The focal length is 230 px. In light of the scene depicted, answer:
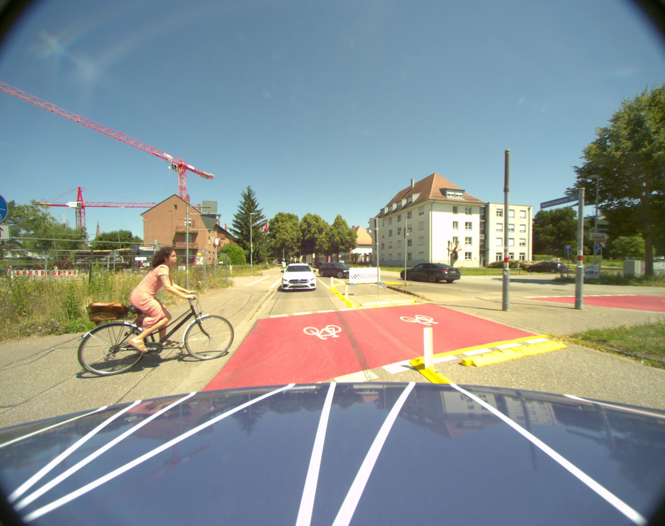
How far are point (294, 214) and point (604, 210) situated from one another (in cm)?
7196

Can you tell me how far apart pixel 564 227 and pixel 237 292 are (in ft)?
290

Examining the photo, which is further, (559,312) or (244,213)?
(244,213)

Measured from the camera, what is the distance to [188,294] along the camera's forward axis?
9224mm

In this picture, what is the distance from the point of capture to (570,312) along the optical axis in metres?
7.26

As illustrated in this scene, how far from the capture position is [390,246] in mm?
53633

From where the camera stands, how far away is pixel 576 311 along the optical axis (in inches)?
303

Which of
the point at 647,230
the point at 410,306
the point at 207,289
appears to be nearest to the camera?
the point at 410,306

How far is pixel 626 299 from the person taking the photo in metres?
10.2

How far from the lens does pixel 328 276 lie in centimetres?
2401

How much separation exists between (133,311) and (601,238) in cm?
2278

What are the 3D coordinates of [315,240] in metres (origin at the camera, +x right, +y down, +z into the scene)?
(-5.92, -8.20, 76.53)

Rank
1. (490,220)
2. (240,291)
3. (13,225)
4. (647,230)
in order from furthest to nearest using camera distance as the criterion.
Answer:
(13,225)
(490,220)
(647,230)
(240,291)

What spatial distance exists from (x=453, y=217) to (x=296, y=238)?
40337 millimetres

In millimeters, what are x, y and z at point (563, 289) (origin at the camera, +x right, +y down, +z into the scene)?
(13411, 1378, 13619)

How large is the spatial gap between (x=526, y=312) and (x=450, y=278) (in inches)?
298

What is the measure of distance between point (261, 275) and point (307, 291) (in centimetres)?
1518

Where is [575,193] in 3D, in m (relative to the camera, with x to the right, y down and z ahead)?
(17.00, -5.09, 16.43)

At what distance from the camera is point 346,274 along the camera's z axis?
20163mm

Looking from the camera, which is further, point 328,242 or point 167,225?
point 328,242

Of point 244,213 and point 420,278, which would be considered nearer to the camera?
point 420,278

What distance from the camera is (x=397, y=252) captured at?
5063 cm

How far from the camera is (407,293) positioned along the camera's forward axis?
35.0 feet
